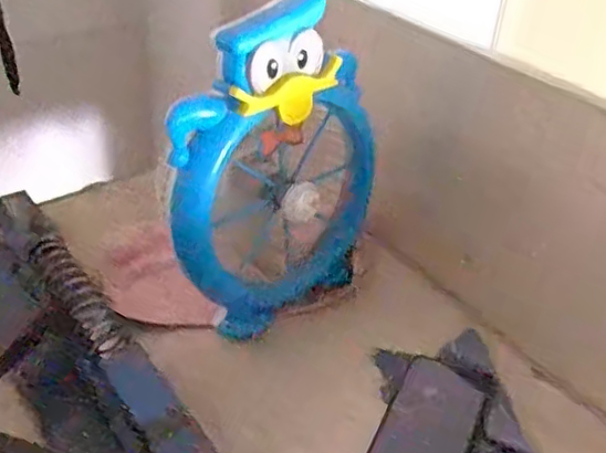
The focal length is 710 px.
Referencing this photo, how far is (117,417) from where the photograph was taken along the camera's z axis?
50.5cm

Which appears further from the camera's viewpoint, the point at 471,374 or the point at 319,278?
the point at 319,278

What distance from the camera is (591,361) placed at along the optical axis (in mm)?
646

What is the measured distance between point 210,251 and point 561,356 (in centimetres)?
34.2

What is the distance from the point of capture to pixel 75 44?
1160 millimetres

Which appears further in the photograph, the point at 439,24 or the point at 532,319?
the point at 439,24

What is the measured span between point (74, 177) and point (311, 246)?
0.724 meters

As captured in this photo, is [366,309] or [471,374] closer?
[471,374]

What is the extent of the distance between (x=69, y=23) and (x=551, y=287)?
84.9 cm

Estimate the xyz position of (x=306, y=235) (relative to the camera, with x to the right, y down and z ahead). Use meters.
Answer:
(0.004, 0.010, 0.739)

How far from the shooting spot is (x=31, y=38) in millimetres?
1073

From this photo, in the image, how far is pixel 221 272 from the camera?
2.185 ft

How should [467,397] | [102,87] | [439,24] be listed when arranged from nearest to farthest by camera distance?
[467,397] → [102,87] → [439,24]

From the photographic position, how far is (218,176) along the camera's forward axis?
0.613 m

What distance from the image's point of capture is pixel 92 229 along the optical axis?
0.922 m

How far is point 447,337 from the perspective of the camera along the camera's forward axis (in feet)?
2.306

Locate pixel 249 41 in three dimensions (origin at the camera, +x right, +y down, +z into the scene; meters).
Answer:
(-0.044, -0.151, 0.580)

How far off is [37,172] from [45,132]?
0.083 meters

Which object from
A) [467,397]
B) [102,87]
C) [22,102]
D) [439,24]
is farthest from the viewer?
[439,24]

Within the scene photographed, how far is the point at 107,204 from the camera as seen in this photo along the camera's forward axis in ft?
3.048

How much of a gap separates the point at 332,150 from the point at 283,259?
157 mm

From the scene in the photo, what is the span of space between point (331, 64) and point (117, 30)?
716 mm

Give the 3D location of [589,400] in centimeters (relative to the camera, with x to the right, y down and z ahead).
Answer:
(26.3, 16.0, 65.0)
